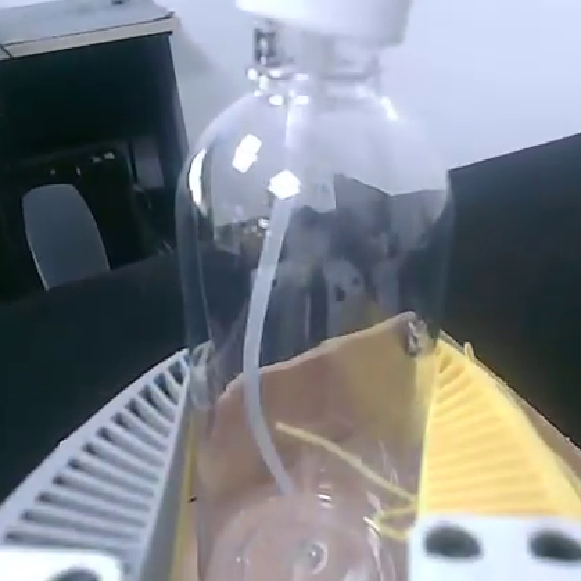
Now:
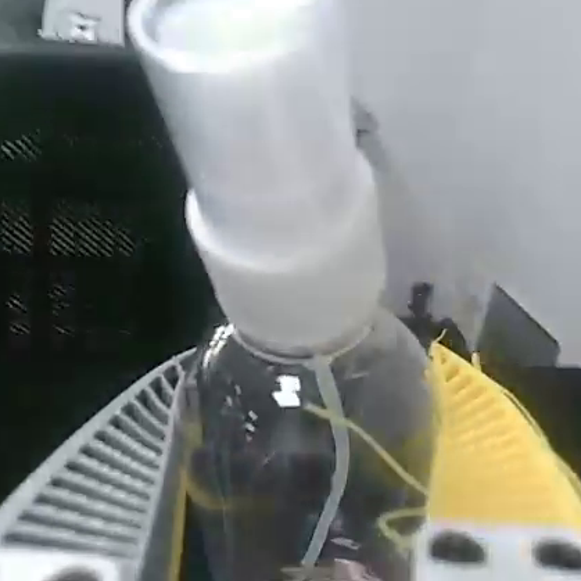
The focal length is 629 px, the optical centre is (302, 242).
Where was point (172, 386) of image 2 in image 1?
on the gripper
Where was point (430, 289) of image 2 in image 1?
hidden
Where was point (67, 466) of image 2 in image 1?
on the gripper
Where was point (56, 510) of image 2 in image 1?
on the gripper
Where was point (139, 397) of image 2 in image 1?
on the gripper
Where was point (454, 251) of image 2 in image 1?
hidden
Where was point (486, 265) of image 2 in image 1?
hidden
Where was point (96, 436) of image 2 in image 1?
on the gripper
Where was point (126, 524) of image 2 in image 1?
on the gripper
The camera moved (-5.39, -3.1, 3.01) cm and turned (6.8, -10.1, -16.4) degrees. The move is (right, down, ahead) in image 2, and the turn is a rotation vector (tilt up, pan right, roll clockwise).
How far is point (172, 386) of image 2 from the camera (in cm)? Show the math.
In image 1: it moves with the camera, so can't triangulate
Depth: about 11.0 cm
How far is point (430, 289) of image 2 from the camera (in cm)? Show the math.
In image 1: hidden, so can't triangulate
Depth: about 178.2 cm
